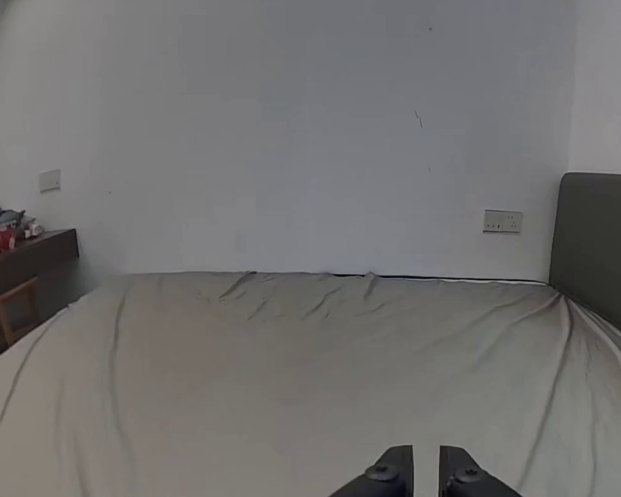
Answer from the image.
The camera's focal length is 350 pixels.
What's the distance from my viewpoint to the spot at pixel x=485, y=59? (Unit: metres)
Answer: 1.200 m
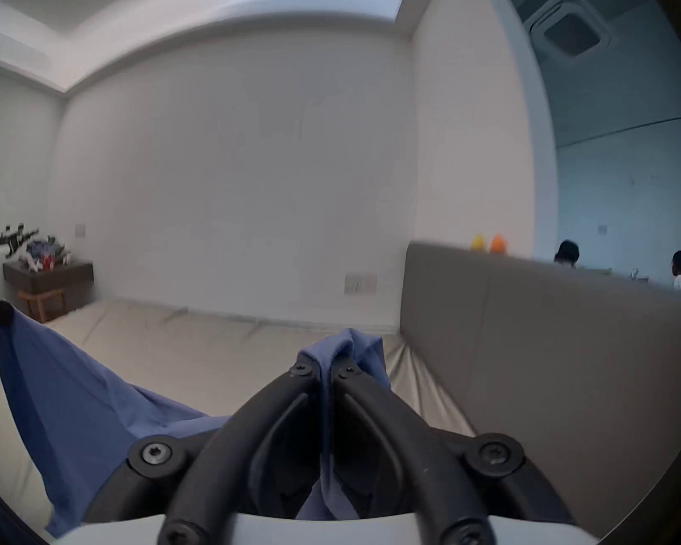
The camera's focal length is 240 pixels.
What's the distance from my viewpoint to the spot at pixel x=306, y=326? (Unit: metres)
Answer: 1.336 m
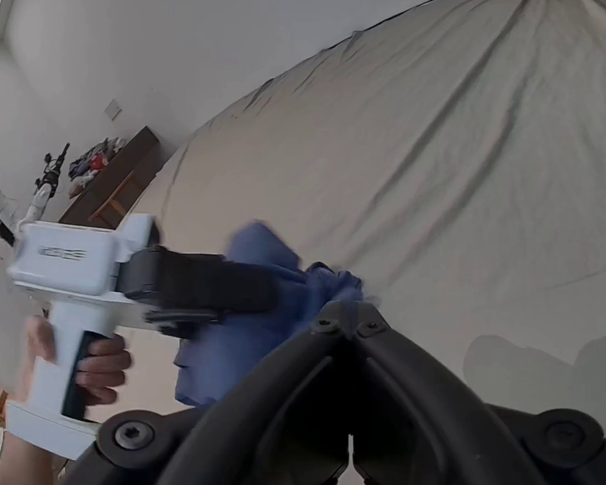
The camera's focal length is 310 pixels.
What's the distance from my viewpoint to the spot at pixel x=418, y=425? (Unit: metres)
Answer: 0.058 m
